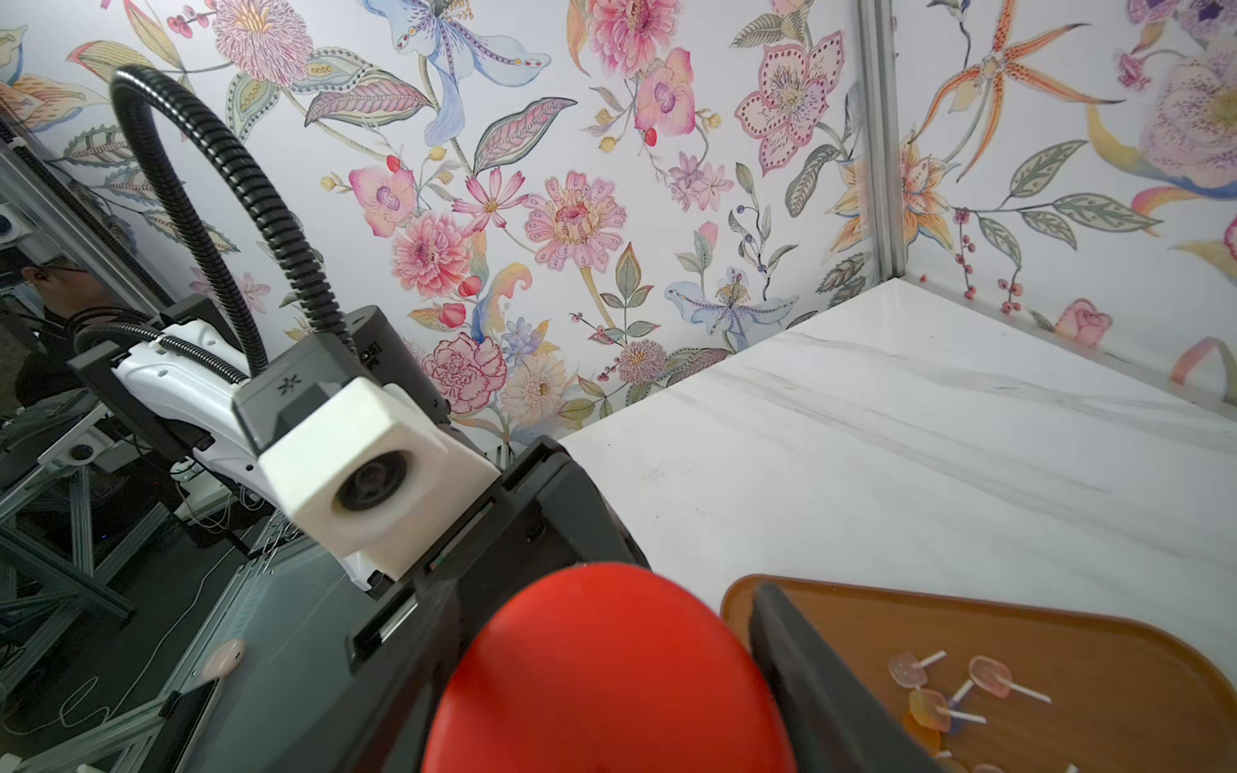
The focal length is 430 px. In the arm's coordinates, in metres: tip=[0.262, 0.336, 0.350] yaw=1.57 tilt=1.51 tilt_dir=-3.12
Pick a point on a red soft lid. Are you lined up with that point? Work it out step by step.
Red soft lid: at (603, 668)
Going straight down, the gripper lands at: (607, 617)
Error right in the picture ≈ 0.005 m
Error up in the picture ≈ -0.019 m
Picture right, in the arm's axes = (cos(yaw), sin(yaw)) = (cos(1.57), sin(1.57)) = (0.001, 1.000)
Picture up, in the arm's axes = (-sin(yaw), cos(yaw)) = (-1.000, 0.001)
Move = error right × picture right + error up × picture up = 0.005 × (0.001, 1.000) + (-0.019) × (-1.000, 0.001) = (0.019, 0.005) m
Goal = tip + move = (0.262, 0.336) + (0.019, 0.005) = (0.281, 0.341) m
Distance to move = √(0.019² + 0.005²) = 0.01965 m
Lined up (within 0.02 m)? 0.01965 < 0.02, so yes
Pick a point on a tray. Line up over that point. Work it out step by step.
Tray: at (1103, 643)
Going straight down, the gripper lands at: (607, 617)
Error right in the picture ≈ 0.241 m
Error up in the picture ≈ 0.116 m, ignoring height (the point only appears below the landing spot because of the viewpoint)
Picture right, in the arm's axes = (cos(yaw), sin(yaw)) = (cos(1.57), sin(1.57)) = (0.001, 1.000)
Picture up, in the arm's axes = (-sin(yaw), cos(yaw)) = (-1.000, 0.001)
Move = error right × picture right + error up × picture up = 0.241 × (0.001, 1.000) + 0.116 × (-1.000, 0.001) = (-0.116, 0.241) m
Goal = tip + move = (0.262, 0.336) + (-0.116, 0.241) = (0.146, 0.577) m
Distance to move = √((-0.116)² + 0.241²) = 0.267 m
Lined up before moving (within 0.02 m)? 0.267 ≥ 0.02, so no
